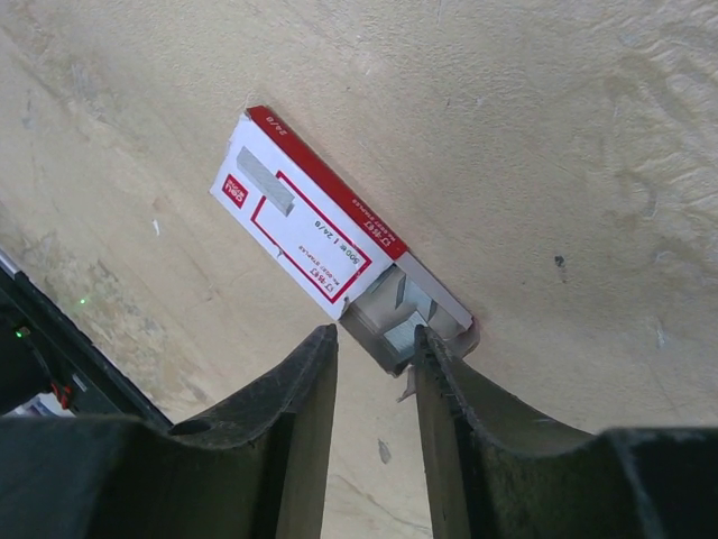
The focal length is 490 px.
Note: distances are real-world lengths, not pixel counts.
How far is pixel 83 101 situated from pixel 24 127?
0.061m

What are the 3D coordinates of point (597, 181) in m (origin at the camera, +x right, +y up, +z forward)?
(0.061, 0.022, 0.122)

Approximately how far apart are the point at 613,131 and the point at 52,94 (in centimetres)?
23.5

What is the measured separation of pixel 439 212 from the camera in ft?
0.491

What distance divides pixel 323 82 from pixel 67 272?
230mm

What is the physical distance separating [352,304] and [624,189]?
0.100m

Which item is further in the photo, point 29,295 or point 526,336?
point 29,295

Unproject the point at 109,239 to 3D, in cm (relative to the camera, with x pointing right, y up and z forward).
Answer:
(-13.0, 1.5, 25.8)

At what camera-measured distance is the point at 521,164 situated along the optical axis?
5.13 inches

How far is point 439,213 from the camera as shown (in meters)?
0.150

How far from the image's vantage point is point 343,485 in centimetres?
24.8

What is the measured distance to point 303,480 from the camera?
85 millimetres

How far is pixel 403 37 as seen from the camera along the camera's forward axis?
132 millimetres

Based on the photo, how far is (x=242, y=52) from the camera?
0.162 m

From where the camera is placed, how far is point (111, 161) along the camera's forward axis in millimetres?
225

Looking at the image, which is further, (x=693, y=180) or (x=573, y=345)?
(x=573, y=345)

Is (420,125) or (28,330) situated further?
(28,330)

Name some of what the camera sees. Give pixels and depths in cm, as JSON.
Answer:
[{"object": "staples", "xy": [416, 297], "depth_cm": 16.7}, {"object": "red-and-white box", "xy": [303, 219], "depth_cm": 16.4}]
